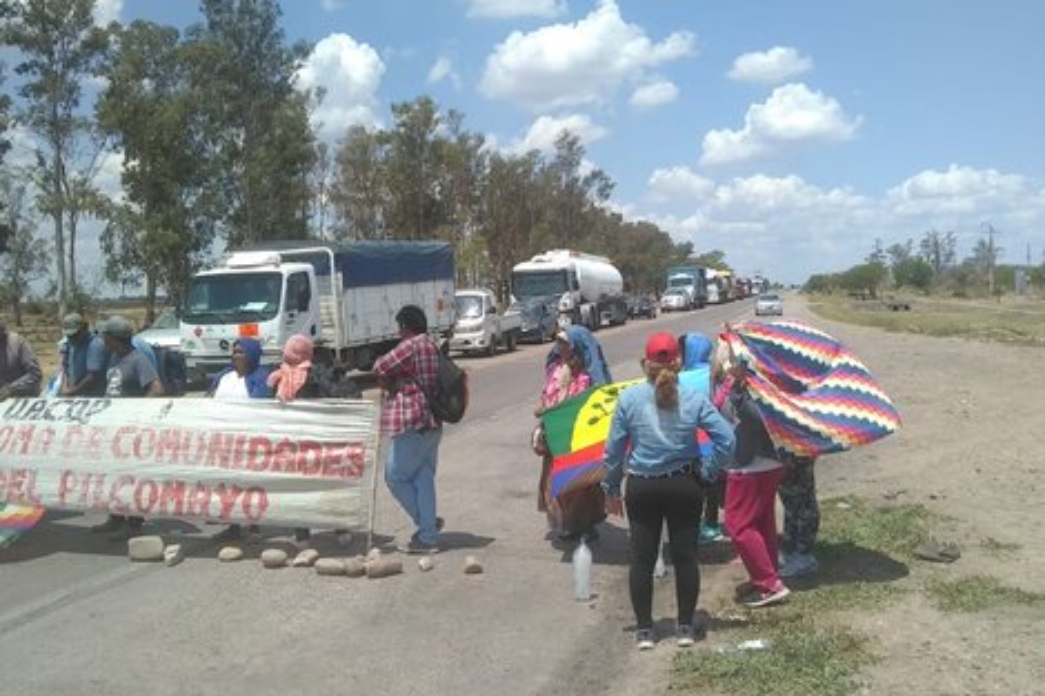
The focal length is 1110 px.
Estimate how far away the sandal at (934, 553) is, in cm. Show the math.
Edge pixels: (913, 550), (961, 554)
Real size ≈ 33.7 cm
Size in the image = sqrt((961 - 913)^2 + (554 - 550)^2) = 48 px
Distance = focal length * real size / size in the image = 1110 * 33.7 / 48 = 779.3 cm
